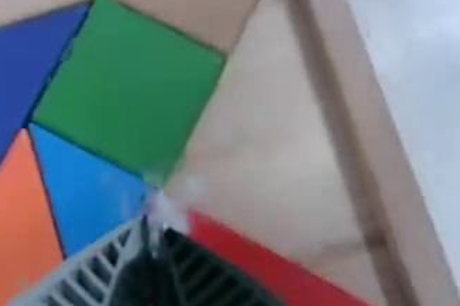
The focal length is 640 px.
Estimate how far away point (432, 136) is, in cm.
14.8
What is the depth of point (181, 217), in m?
0.139
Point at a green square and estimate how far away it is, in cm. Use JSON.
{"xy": [131, 89], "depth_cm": 13.7}
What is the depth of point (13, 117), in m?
0.137
